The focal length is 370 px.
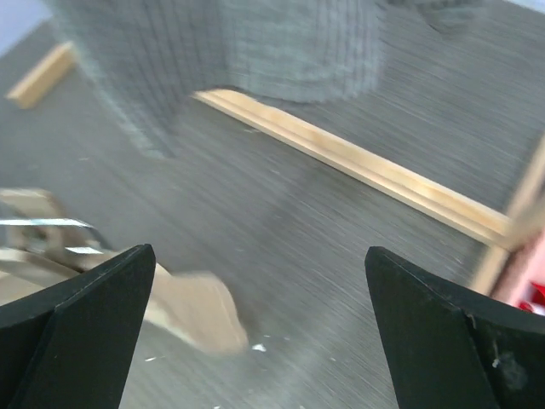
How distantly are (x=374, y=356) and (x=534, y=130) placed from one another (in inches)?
11.45

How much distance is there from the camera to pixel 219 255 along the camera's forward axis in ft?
1.256

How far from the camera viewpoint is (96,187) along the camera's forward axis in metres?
0.436

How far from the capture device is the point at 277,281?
1.195 feet

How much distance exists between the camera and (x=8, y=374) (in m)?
0.064

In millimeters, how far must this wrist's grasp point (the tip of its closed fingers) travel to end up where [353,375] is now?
230

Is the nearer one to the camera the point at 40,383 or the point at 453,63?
the point at 40,383

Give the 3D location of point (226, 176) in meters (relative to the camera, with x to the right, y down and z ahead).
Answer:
(-0.052, -0.031, 0.419)

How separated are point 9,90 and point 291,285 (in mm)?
496

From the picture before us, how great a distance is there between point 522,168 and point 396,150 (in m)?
0.125

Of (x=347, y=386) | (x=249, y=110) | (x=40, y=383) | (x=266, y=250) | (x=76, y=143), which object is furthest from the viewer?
(x=76, y=143)

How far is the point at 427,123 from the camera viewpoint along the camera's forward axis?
0.413 m

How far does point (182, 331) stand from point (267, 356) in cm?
8.2

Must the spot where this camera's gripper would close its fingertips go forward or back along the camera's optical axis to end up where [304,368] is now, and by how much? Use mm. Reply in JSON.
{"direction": "forward", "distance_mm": 180}

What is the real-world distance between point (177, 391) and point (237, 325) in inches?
3.17

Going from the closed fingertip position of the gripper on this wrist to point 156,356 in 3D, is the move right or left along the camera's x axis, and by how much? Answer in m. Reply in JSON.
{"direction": "left", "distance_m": 0.106}

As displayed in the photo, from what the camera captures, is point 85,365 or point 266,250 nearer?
point 85,365

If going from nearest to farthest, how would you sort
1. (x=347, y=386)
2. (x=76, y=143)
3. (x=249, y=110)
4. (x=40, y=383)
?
(x=40, y=383)
(x=347, y=386)
(x=249, y=110)
(x=76, y=143)

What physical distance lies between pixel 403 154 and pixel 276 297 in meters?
0.204

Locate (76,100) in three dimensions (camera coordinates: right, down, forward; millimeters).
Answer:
(-269, -143, 498)

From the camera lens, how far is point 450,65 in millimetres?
440

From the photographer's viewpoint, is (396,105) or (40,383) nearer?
(40,383)

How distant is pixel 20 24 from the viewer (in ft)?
2.001

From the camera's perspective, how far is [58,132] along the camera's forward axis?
47.9cm

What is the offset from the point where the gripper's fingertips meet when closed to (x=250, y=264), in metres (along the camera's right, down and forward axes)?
(-0.016, 0.041, 0.226)

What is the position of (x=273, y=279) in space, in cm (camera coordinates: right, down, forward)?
(0.1, 7.5, 36.5)

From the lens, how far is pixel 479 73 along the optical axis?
43.0 centimetres
